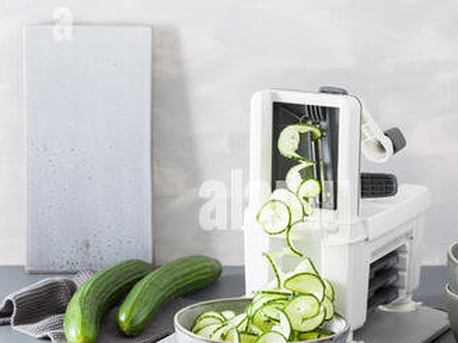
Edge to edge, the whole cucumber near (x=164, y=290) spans 0.04 m.
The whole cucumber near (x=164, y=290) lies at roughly 1.79 m from the camera.
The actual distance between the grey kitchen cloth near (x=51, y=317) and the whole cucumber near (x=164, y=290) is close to 0.14 m.
